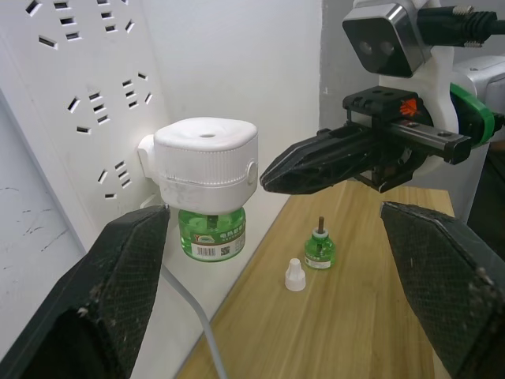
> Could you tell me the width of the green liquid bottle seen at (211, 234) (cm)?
3.8 cm
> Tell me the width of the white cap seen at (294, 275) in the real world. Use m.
0.024 m
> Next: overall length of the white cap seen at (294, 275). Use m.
0.042 m
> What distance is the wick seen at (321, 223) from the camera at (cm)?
41.2 cm
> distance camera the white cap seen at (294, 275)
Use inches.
15.2 in
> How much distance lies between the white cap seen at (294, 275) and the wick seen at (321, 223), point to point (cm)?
7.6 cm
